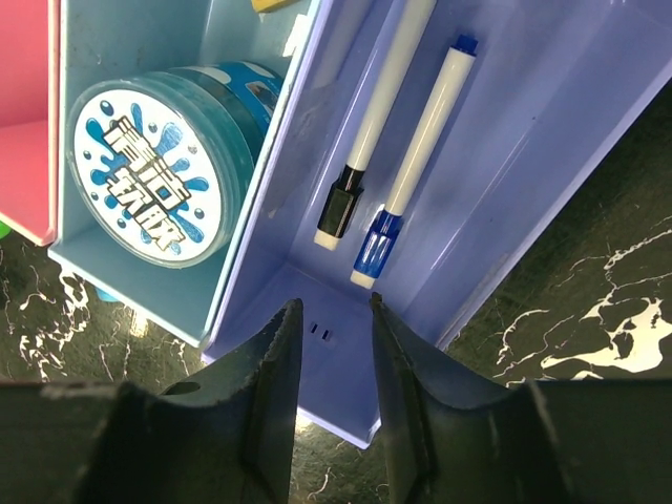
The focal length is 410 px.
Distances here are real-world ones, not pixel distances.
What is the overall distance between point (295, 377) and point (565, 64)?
139 mm

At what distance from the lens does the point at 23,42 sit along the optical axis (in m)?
0.186

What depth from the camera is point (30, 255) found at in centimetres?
29.9

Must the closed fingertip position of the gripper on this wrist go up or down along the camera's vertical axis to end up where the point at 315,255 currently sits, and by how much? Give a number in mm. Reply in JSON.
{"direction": "up", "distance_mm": 20}

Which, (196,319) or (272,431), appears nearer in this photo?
(272,431)

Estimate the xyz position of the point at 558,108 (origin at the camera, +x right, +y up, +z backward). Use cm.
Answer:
(7.4, 5.0, -13.8)

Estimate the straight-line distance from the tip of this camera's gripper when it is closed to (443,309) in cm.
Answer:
3.9

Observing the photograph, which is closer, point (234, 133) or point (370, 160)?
point (234, 133)

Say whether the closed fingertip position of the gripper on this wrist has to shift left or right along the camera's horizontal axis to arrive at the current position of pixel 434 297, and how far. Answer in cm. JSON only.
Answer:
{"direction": "right", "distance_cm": 4.0}

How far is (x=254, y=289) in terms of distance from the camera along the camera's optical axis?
0.577 feet

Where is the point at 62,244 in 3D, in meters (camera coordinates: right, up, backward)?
(-0.114, 0.005, -0.167)

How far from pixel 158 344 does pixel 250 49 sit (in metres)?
0.218

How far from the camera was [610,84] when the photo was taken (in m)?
0.108

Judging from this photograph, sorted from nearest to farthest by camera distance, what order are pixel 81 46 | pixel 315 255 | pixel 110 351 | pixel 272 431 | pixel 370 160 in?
1. pixel 272 431
2. pixel 81 46
3. pixel 370 160
4. pixel 315 255
5. pixel 110 351

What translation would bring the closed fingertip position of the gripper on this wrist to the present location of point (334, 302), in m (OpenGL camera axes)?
(-0.001, -0.004, -0.056)

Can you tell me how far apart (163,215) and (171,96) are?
0.040 metres

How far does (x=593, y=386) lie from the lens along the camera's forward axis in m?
0.034

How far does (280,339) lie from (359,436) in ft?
0.239

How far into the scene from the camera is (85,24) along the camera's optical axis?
12.5 centimetres

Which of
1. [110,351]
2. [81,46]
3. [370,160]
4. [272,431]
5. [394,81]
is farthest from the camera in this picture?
[110,351]

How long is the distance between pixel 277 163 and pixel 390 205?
0.067 metres

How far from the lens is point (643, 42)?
0.334 feet

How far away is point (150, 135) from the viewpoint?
0.413 feet

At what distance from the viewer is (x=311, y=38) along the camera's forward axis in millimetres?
99

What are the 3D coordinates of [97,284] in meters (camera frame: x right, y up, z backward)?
(-0.098, -0.011, -0.164)
